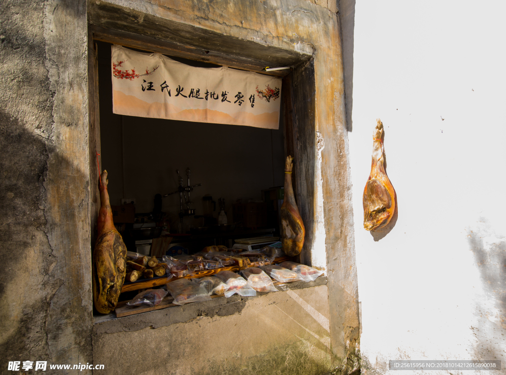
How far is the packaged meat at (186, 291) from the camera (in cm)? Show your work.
Edge pixels: (166, 284), (211, 298)
Real span ≈ 39.6 cm
Apparent span = √((211 - 166)² + (298 - 284)²) = 47 px
Focal length ≈ 280 px
Distance = focal length · real span / apparent span = 280 · 39.6 / 47 = 235.9 cm
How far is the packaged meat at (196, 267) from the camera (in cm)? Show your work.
Edge pixels: (187, 267), (204, 264)
Real span ≈ 18.2 cm
Apparent span = √((204 - 187)² + (267 - 264)²) = 17 px
Distance = focal length · real span / apparent span = 280 · 18.2 / 17 = 299.8 cm
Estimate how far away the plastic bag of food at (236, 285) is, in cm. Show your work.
Edge pixels: (216, 274), (256, 295)
Real span ≈ 40.3 cm
Apparent span = √((256 - 216)² + (295 - 274)²) = 45 px
Distance = focal length · real span / apparent span = 280 · 40.3 / 45 = 250.8 cm
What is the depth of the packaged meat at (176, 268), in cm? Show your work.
Edge pixels: (166, 268), (187, 268)
Real span ≈ 21.3 cm
Apparent span = 187 - 166 = 21 px
Distance = focal length · real span / apparent span = 280 · 21.3 / 21 = 284.0 cm
